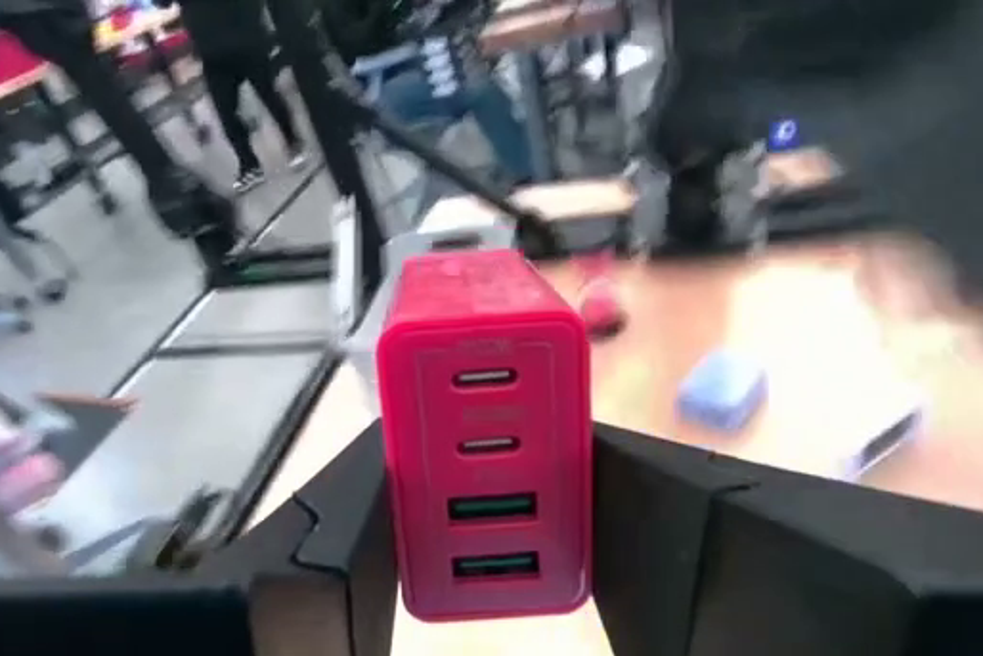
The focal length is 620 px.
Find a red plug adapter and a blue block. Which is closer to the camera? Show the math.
Red plug adapter: at (480, 345), depth ≈ 7.7 cm
Blue block: at (723, 391), depth ≈ 44.5 cm
Compare the depths: 7.7 < 44.5
Answer: red plug adapter
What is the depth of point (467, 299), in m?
0.087
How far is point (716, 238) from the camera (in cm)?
61.2
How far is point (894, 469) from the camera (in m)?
0.383
